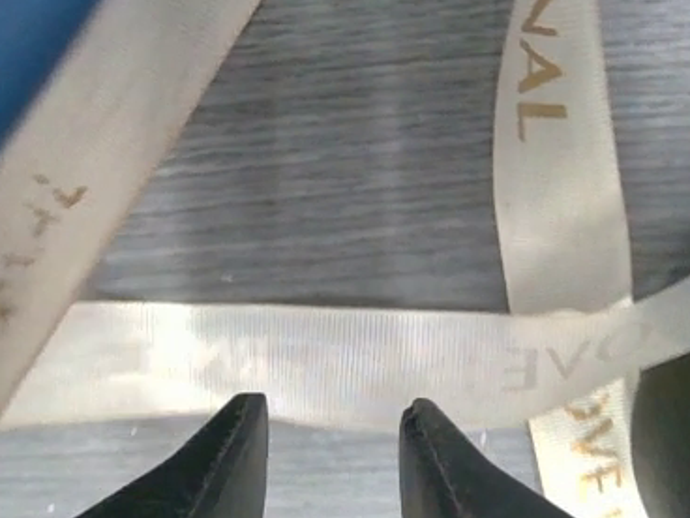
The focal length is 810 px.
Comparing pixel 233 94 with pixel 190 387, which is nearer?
pixel 233 94

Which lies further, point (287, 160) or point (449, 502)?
point (287, 160)

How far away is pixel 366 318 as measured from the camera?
17.1cm

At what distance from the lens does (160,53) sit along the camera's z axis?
14.8cm

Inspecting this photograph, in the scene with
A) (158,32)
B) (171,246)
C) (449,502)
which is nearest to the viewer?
(449,502)

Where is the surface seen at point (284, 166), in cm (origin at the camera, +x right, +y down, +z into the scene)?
(-1.2, -1.8, 16.2)

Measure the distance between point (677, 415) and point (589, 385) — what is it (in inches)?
0.92

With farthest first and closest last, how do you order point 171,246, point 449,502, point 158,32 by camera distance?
1. point 171,246
2. point 158,32
3. point 449,502

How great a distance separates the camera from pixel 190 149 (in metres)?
0.163

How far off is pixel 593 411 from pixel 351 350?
0.174 ft

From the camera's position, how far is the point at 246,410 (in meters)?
0.133

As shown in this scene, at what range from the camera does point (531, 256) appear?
0.162 meters

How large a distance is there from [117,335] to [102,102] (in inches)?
2.04

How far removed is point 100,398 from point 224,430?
70 millimetres

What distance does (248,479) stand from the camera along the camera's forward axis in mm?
114

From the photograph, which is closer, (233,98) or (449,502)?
(449,502)

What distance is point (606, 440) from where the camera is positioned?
172 millimetres

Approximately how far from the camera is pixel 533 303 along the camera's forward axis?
16.5 centimetres

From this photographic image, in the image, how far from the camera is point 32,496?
192mm

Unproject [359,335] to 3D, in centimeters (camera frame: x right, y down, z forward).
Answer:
(0.3, 1.6, 17.2)

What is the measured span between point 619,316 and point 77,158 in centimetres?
10.9

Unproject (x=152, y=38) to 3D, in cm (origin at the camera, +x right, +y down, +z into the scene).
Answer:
(-3.4, -3.9, 14.7)

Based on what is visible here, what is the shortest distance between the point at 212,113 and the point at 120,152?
0.065 ft
